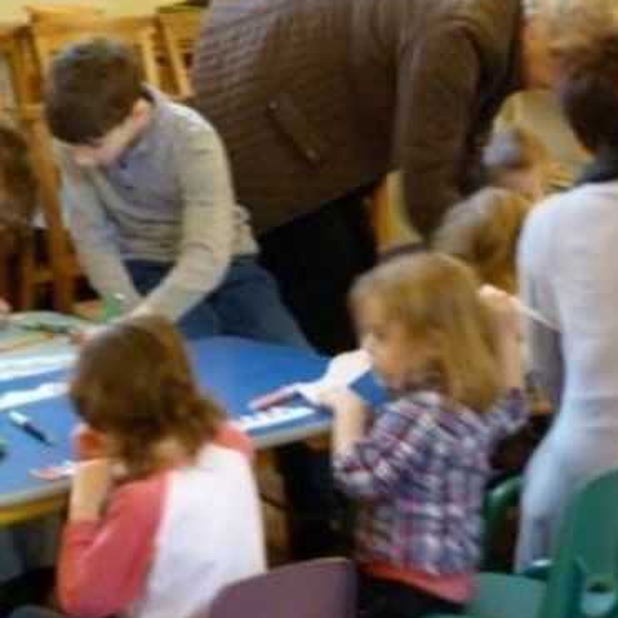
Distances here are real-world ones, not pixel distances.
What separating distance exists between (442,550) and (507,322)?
0.44 metres

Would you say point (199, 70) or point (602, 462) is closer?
point (602, 462)

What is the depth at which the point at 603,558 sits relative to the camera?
3.63 metres

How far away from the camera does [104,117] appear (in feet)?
12.7

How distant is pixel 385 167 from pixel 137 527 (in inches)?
57.9

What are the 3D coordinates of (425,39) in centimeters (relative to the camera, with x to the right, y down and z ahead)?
(20, -47, 408)

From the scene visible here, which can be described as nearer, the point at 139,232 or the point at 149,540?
the point at 149,540

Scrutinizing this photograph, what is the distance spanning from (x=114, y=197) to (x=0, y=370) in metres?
0.48

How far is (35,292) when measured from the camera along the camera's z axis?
5.65 metres

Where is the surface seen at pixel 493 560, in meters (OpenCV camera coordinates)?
(0.35, 0.47, 4.38)

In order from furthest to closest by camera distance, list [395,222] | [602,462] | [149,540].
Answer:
[395,222], [602,462], [149,540]

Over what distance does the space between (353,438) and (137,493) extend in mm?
524

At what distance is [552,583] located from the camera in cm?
352

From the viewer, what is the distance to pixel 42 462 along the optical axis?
10.8ft

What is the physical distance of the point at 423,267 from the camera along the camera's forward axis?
3.44 meters

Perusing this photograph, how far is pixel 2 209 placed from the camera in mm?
4215

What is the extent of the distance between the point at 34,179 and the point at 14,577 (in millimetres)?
756

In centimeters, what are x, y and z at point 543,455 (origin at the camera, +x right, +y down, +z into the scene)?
(39, 24, 384)

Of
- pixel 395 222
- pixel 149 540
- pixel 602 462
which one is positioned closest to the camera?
pixel 149 540

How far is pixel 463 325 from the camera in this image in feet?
11.3

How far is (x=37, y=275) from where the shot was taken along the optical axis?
222 inches

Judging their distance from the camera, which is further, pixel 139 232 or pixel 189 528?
pixel 139 232

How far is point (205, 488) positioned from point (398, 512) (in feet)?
1.64
